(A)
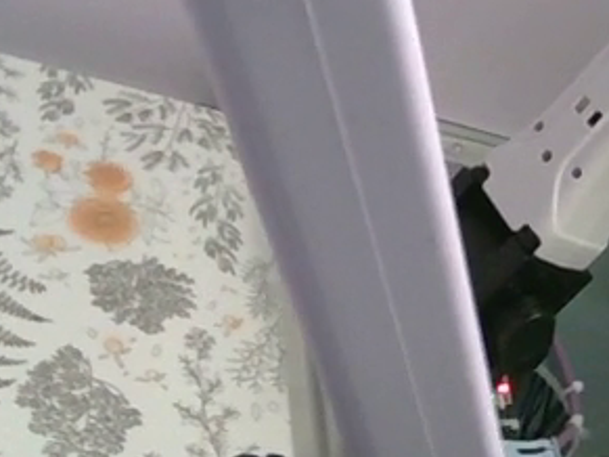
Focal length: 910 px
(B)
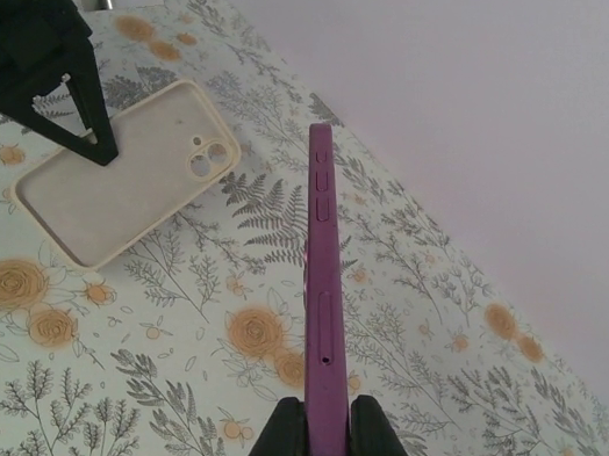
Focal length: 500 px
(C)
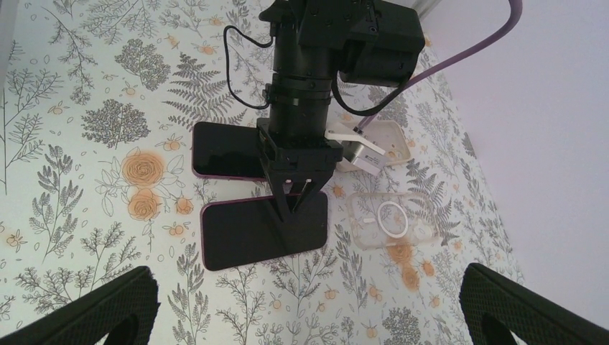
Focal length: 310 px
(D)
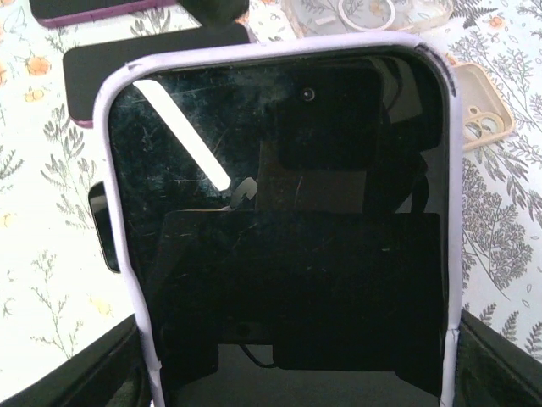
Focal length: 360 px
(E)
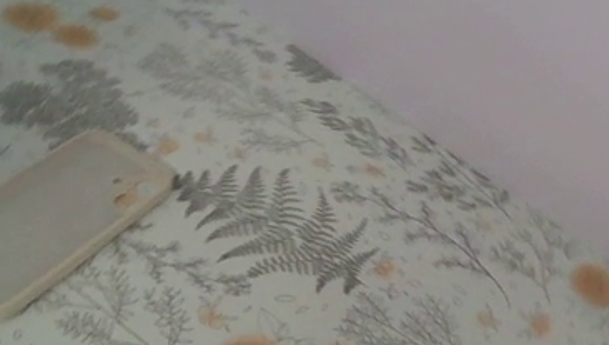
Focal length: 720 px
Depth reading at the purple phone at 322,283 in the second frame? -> 10.7 cm
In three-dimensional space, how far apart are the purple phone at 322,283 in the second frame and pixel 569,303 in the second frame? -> 46.1 cm
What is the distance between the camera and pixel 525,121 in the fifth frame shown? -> 53.0 cm
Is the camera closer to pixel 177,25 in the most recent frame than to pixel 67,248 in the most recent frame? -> nope
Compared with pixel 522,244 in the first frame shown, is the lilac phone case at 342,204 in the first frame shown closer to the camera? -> yep
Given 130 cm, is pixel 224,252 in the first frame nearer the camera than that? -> yep
